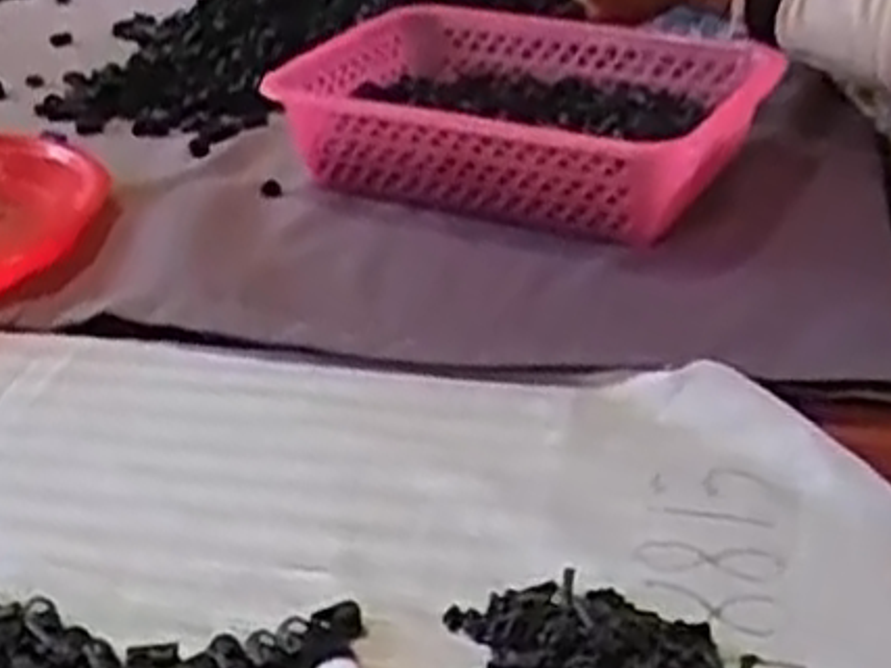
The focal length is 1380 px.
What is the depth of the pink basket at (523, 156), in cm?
79.8
